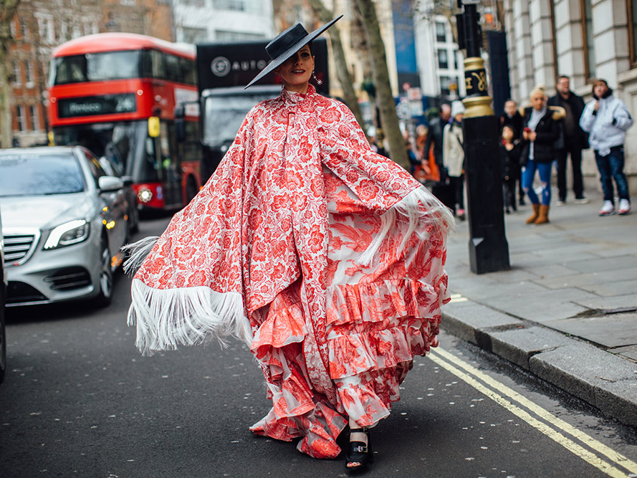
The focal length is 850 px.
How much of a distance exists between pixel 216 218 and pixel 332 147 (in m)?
0.62

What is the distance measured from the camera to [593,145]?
38.0 ft

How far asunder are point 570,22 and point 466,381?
13.5 m

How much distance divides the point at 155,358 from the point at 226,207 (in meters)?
2.56

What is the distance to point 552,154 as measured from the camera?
11.7 m

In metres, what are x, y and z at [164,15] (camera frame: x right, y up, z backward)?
(-9.33, 13.55, -51.83)

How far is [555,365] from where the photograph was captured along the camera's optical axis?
4.65 metres

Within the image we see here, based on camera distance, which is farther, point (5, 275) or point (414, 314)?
point (5, 275)

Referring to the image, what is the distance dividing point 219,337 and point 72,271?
427cm

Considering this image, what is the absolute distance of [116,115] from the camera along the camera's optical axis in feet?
63.9

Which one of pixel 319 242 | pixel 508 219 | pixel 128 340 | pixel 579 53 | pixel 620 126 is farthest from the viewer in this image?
pixel 579 53

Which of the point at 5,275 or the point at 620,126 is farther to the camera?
the point at 620,126

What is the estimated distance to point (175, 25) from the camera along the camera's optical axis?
45.6m

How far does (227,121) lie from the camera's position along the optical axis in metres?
15.1

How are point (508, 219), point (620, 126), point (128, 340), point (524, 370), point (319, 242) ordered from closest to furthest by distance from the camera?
1. point (319, 242)
2. point (524, 370)
3. point (128, 340)
4. point (620, 126)
5. point (508, 219)

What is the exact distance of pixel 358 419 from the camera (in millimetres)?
3580

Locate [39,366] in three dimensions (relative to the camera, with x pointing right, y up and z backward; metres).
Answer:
(-1.99, -0.91, -6.11)

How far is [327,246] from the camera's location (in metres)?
3.74

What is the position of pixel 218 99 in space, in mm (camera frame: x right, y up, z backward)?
(-1784, 2485, -15200)

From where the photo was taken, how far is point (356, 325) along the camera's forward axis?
367cm

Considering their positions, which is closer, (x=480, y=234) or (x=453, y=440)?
(x=453, y=440)

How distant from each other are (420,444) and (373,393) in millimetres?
453

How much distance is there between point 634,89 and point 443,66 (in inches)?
2407
